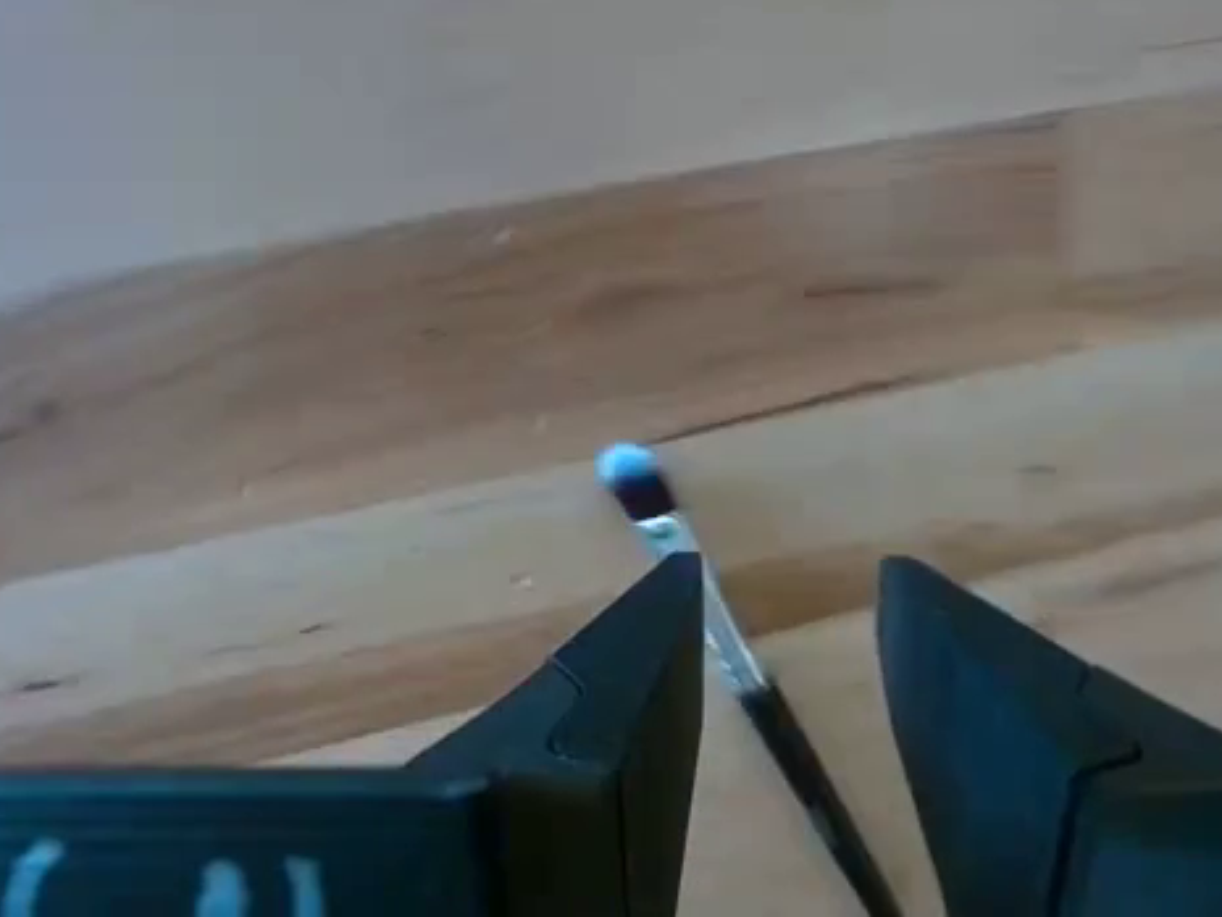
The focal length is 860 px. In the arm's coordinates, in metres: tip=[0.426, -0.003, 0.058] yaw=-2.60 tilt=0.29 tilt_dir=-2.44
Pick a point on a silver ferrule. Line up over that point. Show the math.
Silver ferrule: pixel (663, 532)
Spot straight below the gripper: (710, 484)
Offset right in the image ≈ -0.009 m
Offset up in the image ≈ -0.007 m
Image right, in the arm's axes = (cos(yaw), sin(yaw)) = (cos(-2.60), sin(-2.60)) = (-0.857, -0.516)
Image up, in the arm's axes = (-sin(yaw), cos(yaw)) = (0.516, -0.857)
Move = offset right × image right + offset up × image up = -0.009 × (-0.857, -0.516) + (-0.007) × (0.516, -0.857) = (0.004, 0.011) m
Goal = tip + move = (0.426, -0.003) + (0.004, 0.011) = (0.430, 0.008) m
Length of the move = √(0.004² + 0.011²) = 0.012 m
Lined up before the move (within 0.02 m)? 0.012 < 0.02, so yes
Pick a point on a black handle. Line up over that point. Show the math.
Black handle: pixel (763, 702)
Spot straight below the gripper: (710, 484)
Offset right in the image ≈ 0.010 m
Offset up in the image ≈ -0.047 m
Image right, in the arm's axes = (cos(yaw), sin(yaw)) = (cos(-2.60), sin(-2.60)) = (-0.857, -0.516)
Image up, in the arm's axes = (-sin(yaw), cos(yaw)) = (0.516, -0.857)
Move = offset right × image right + offset up × image up = 0.010 × (-0.857, -0.516) + (-0.047) × (0.516, -0.857) = (-0.033, 0.035) m
Goal = tip + move = (0.426, -0.003) + (-0.033, 0.035) = (0.393, 0.032) m
Length of the move = √((-0.033)² + 0.035²) = 0.048 m
Lined up before the move (within 0.02 m)? 0.048 ≥ 0.02, so no
